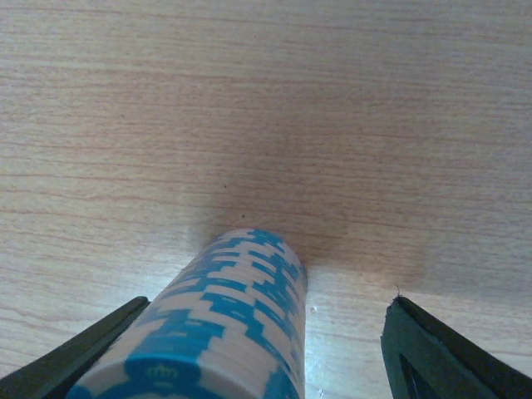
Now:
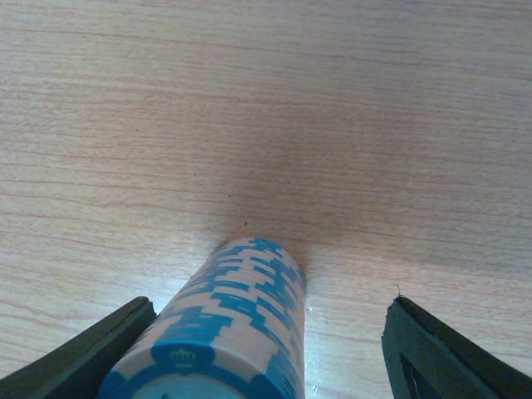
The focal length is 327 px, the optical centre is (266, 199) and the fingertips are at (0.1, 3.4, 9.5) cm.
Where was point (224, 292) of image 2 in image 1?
[216, 292]
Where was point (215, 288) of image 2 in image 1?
[207, 287]
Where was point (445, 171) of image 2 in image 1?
[464, 154]
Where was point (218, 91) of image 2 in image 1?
[209, 70]
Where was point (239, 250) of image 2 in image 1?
[236, 242]
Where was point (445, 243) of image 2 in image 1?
[464, 234]
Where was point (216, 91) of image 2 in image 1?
[208, 70]
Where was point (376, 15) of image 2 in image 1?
out of view
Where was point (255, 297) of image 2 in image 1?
[252, 300]
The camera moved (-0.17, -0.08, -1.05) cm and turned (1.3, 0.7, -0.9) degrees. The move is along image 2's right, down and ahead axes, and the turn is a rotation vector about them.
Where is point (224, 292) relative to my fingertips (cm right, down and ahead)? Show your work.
Match in image 1: (216, 292)
Lens distortion: small
Without the rotation = (216, 292) rotated by (-1.3, -0.7, 0.9) degrees = (210, 299)
Shift in x = 210 - 224 = -14 px
Pixels from centre = 210 - 266 = -56 px
Depth = (focal length * move right - pixels from centre * move ahead) / shift = (327 * (-0.17) - (-56) * (-1.05)) / (-14) = (-55.59 - 58.8) / (-14) = -114.39 / (-14) = 8.2 cm
Right of the camera = (x - centre x) * depth / focal length = (224 - 266) * 8.2 / 327 = -1.1 cm
Down from the camera = (y - centre y) * depth / focal length = (292 - 199) * 8.2 / 327 = 2.3 cm
Offset = (right, down, depth) - fingertips = (-1.1, 2.3, 8.2) - (0.1, 3.4, 9.5) = (-1.2, -1.1, -1.3) cm
Between the fingers? maybe
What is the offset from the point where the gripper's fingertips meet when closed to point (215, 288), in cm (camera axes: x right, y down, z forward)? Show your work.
Match in image 1: (207, 287)
Lens distortion: small
Without the rotation = (207, 287) rotated by (-1.3, -0.7, 0.9) degrees = (201, 294)
Shift in x = 201 - 215 = -14 px
Pixels from centre = 201 - 266 = -65 px
Depth = (focal length * move right - pixels from centre * move ahead) / shift = (327 * (-0.17) - (-65) * (-1.05)) / (-14) = (-55.59 - 68.25) / (-14) = -123.84 / (-14) = 8.8 cm
Right of the camera = (x - centre x) * depth / focal length = (215 - 266) * 8.8 / 327 = -1.4 cm
Down from the camera = (y - centre y) * depth / focal length = (288 - 199) * 8.8 / 327 = 2.4 cm
Offset = (right, down, depth) - fingertips = (-1.4, 2.4, 8.8) - (0.1, 3.4, 9.5) = (-1.5, -1.0, -0.7) cm
Between the fingers? maybe
